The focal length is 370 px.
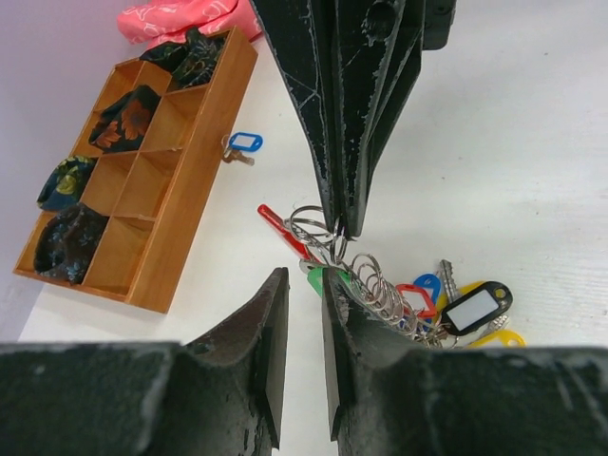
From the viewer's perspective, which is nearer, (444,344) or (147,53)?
(444,344)

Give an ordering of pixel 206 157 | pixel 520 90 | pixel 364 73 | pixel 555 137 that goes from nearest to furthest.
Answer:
pixel 364 73
pixel 555 137
pixel 520 90
pixel 206 157

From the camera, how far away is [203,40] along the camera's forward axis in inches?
17.41

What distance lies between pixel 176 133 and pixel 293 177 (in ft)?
0.68

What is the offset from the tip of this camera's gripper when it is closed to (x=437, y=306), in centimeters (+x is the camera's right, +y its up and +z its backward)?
(9.0, -3.5, -10.5)

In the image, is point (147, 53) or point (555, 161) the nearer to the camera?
point (555, 161)

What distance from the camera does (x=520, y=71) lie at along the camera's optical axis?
0.975 feet

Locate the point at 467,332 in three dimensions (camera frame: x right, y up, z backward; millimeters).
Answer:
(102, -68, -237)

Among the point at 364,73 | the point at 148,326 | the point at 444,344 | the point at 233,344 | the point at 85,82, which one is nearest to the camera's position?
the point at 233,344

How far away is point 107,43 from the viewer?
594mm

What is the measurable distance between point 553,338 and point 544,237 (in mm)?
65

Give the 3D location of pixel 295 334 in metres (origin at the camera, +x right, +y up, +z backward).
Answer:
(-0.011, -0.087, -0.302)

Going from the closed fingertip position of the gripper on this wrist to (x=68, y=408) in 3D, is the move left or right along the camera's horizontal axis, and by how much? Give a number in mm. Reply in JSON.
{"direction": "left", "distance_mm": 18}

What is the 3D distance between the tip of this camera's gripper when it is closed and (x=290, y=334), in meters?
0.17

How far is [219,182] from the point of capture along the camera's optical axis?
42.1cm

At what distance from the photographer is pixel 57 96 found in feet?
1.75

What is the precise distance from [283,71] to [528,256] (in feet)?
0.70

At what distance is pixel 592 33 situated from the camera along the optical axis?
28.1cm

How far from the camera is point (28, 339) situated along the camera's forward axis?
48.4cm

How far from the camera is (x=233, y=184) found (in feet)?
1.34

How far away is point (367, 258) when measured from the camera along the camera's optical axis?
0.30 metres

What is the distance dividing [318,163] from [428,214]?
18.3 centimetres

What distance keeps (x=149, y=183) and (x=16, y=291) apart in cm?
25.1

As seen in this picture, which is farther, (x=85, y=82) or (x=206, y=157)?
(x=85, y=82)

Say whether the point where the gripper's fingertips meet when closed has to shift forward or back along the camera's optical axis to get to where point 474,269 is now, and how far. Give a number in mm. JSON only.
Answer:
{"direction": "forward", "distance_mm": 107}

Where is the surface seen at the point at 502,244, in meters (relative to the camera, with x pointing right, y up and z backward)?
(0.132, -0.012, -0.254)

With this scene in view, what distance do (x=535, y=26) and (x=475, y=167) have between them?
0.457 feet
